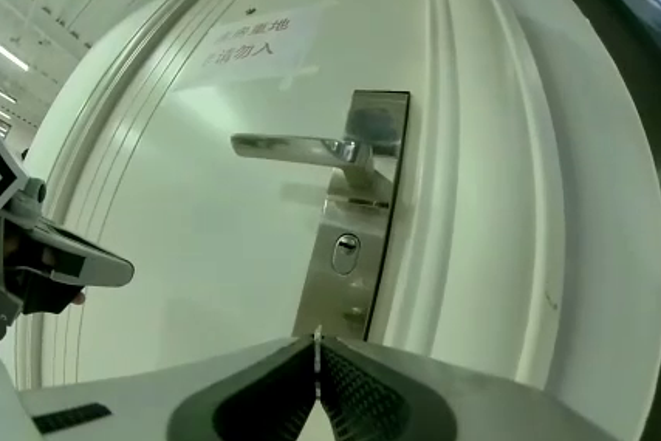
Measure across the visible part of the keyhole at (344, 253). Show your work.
True span ≈ 4.0 cm
Opposite edges: (340, 272), (350, 232)
Span in pixels = √((350 − 340)² + (272 − 232)²) = 41 px
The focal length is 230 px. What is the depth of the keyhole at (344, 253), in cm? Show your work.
Depth = focal length × true span ÷ span in pixels = 230 × 4.0 ÷ 41 = 22.4 cm
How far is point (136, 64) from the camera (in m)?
0.550
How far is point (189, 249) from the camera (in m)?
0.285
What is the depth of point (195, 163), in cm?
32.7
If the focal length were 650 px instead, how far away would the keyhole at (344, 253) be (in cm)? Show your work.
Depth = focal length × true span ÷ span in pixels = 650 × 4.0 ÷ 41 = 63.4 cm
